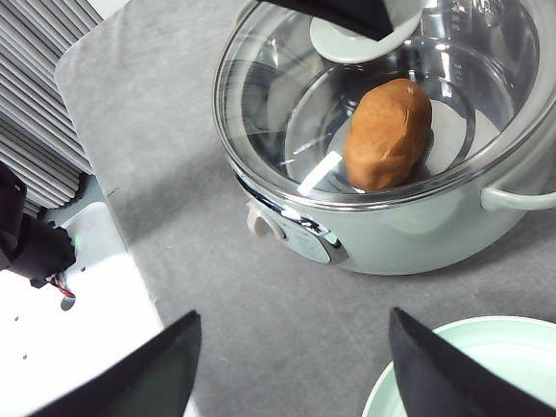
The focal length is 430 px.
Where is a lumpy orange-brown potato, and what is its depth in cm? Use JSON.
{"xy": [386, 141], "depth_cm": 30.7}
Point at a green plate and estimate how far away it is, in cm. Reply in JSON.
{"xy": [544, 357], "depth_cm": 29.8}
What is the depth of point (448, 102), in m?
0.382
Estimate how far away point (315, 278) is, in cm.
39.2
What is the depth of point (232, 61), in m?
0.352
